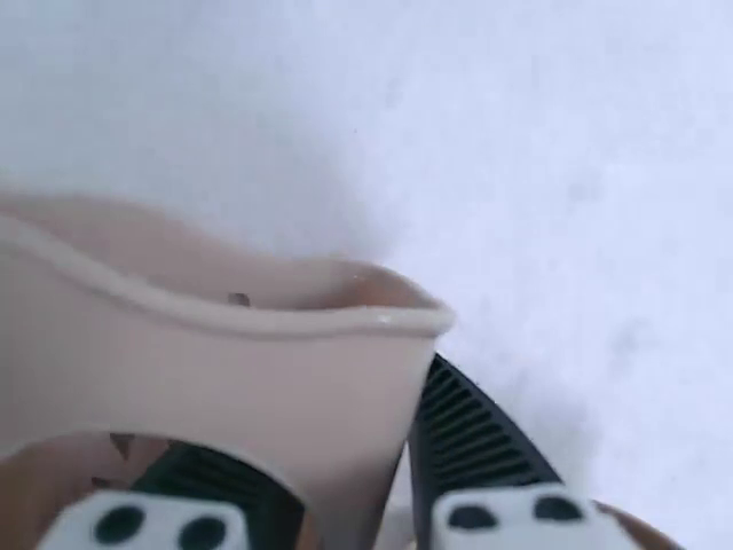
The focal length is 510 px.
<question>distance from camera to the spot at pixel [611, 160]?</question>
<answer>13.6 centimeters</answer>
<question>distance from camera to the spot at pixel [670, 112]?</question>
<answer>13.4 centimeters</answer>
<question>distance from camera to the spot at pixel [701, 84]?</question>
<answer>13.3 centimeters</answer>
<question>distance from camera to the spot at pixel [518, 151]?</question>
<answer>13.5 centimeters</answer>
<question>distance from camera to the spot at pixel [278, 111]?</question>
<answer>13.3 centimeters</answer>
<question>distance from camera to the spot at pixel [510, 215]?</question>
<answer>13.8 centimeters</answer>
